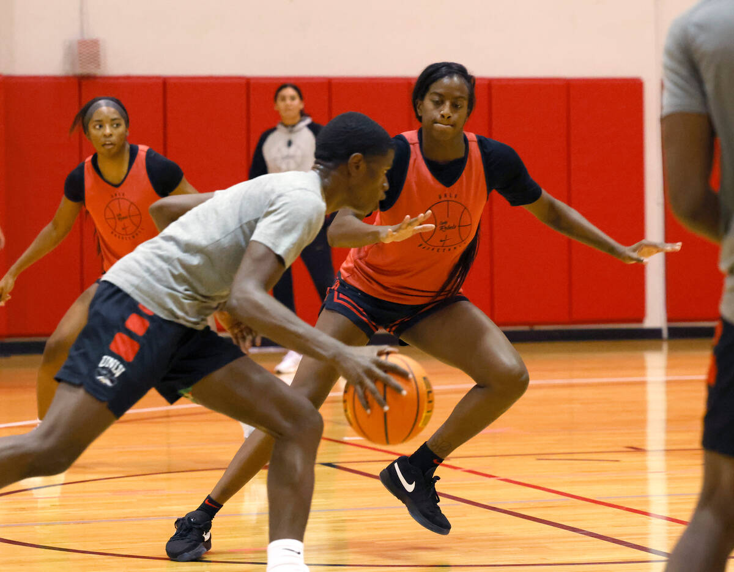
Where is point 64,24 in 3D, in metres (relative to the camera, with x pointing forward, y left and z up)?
(18.18, 2.85, 2.47)

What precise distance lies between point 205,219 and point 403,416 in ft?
3.25

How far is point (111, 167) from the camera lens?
10.4 metres

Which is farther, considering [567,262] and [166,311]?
[567,262]

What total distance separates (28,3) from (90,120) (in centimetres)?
829

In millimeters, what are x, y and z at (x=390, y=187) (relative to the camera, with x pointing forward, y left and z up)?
(7146, -87, 365)

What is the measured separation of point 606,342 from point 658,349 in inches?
51.4

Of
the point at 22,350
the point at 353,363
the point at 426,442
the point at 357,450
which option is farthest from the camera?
the point at 22,350

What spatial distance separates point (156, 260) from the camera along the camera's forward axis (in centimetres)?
539

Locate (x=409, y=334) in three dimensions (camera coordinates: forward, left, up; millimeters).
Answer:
(7329, -162, -186)

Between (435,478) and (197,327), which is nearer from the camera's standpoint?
(197,327)

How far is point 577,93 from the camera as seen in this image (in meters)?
19.6

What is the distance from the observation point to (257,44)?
1891 cm

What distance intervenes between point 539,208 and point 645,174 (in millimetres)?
12830

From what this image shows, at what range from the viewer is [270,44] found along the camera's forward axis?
19.0 m

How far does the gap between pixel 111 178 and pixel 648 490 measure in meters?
3.62

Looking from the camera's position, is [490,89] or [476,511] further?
[490,89]

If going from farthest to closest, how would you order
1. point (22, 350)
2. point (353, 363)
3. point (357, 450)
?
1. point (22, 350)
2. point (357, 450)
3. point (353, 363)

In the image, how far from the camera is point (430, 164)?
7.24 meters

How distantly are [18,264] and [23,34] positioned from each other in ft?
27.3

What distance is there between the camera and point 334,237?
663 centimetres

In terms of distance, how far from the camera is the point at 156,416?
1274cm

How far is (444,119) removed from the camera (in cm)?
709
